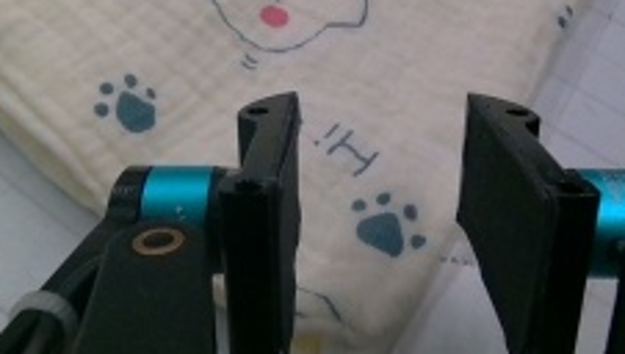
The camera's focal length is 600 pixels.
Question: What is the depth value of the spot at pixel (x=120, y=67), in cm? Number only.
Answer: 14.6

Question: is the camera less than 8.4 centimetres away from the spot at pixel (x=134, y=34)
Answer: no

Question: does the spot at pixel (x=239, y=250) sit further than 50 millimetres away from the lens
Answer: yes

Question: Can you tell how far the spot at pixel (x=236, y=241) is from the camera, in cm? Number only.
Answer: 7.2

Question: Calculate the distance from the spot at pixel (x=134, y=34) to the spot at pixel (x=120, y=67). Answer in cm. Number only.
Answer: 1.2

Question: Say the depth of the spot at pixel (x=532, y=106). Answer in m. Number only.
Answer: 0.172

